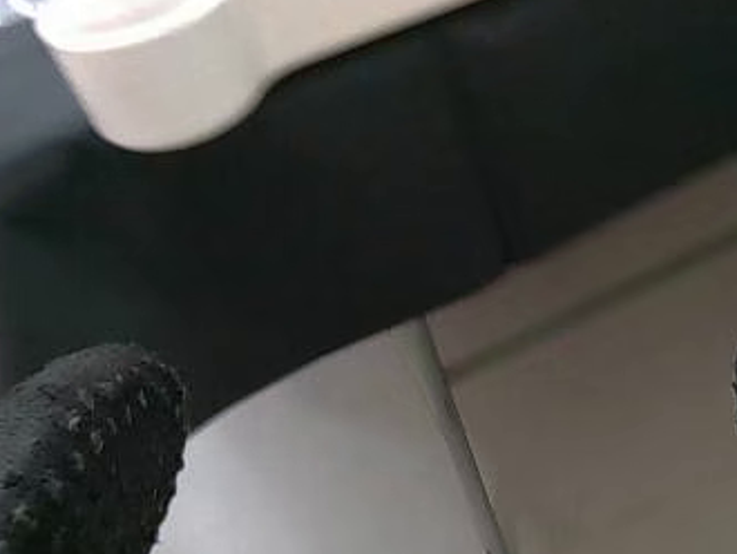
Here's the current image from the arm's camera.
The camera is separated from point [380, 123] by 0.249 m.
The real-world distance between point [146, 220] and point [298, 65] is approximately 0.057 m.
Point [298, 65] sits 0.239 m from the camera.
